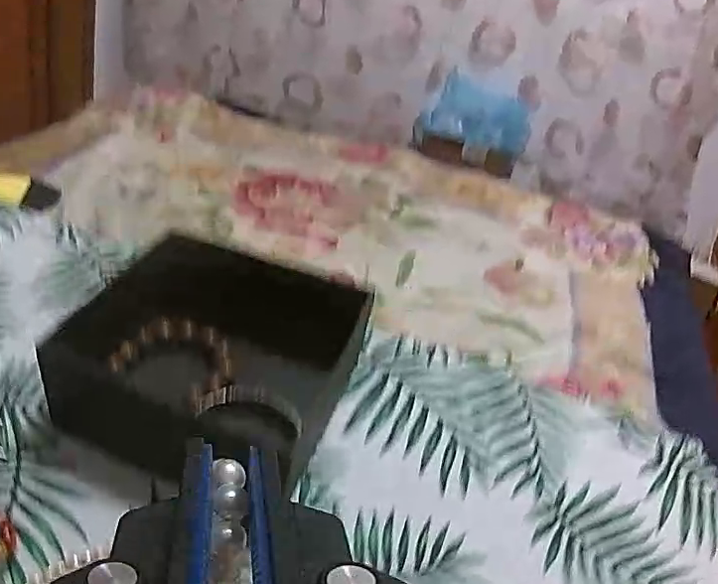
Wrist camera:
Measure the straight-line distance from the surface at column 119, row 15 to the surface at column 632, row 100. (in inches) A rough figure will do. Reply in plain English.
Approximately 76 inches.

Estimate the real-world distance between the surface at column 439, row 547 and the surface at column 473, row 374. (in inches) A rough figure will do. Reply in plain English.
It comes to 5 inches.

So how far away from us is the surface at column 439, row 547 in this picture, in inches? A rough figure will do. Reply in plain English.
Maybe 11 inches.

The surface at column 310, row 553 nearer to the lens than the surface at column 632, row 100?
Yes

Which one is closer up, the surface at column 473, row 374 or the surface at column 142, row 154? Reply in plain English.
Closer: the surface at column 473, row 374

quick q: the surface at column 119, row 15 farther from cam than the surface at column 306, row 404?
Yes

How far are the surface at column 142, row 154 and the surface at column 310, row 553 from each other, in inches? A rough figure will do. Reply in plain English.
Around 51 inches.

